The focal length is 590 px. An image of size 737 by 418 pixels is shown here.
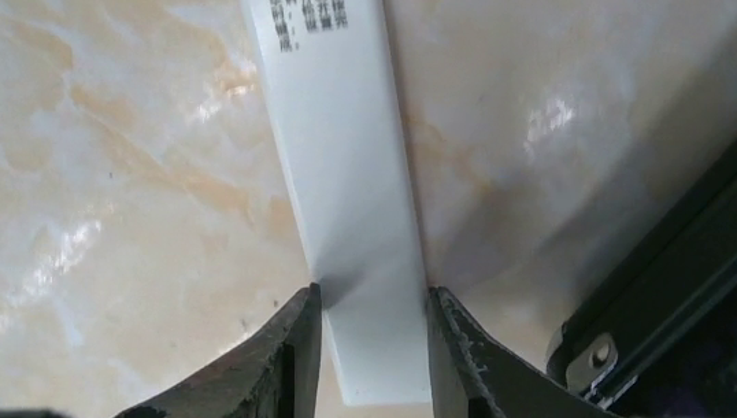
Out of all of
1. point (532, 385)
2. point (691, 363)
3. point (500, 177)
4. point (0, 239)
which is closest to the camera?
point (532, 385)

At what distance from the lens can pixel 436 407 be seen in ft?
0.408

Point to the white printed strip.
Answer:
[332,115]

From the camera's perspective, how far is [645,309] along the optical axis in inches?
4.54

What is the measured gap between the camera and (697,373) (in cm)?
11.2

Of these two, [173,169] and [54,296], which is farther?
[54,296]

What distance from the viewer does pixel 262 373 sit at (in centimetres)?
8.8

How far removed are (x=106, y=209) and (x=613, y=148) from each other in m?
0.124

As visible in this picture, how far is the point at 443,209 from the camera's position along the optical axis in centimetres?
14.1

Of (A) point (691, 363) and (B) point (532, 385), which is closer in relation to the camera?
(B) point (532, 385)

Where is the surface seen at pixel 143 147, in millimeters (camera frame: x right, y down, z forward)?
(-54, -15, 143)

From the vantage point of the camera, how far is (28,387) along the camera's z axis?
18.7 cm

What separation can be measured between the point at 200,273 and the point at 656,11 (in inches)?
4.88

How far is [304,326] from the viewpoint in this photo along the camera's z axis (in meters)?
0.116

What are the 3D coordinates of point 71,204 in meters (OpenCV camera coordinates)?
(-0.076, -0.001, 0.153)

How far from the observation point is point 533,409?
0.074 metres

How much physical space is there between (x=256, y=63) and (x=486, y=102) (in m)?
0.051

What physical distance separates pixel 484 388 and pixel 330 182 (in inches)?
2.69
